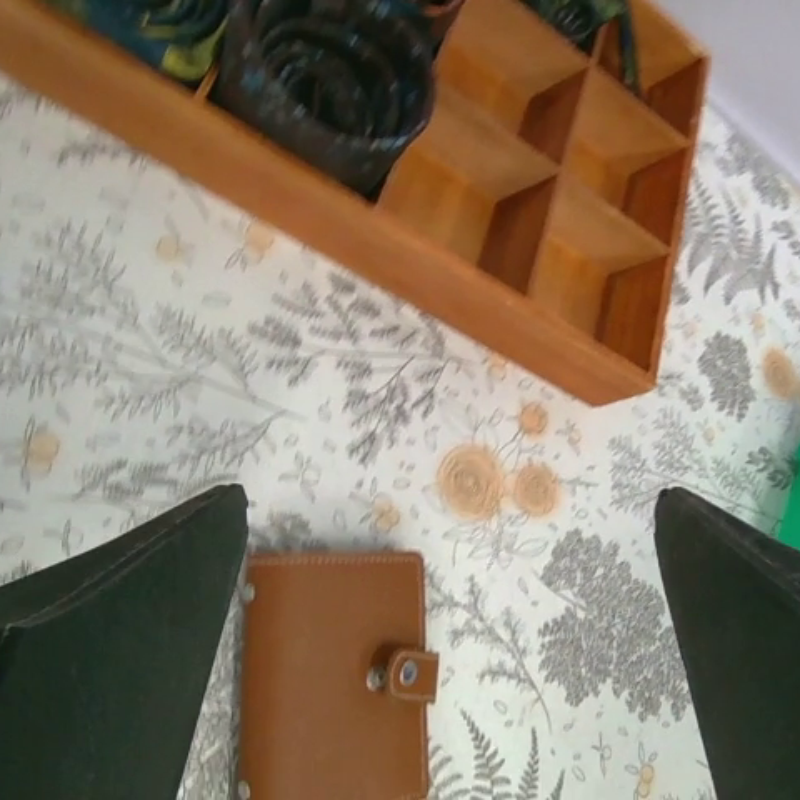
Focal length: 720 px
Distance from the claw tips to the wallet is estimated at 17.1cm.
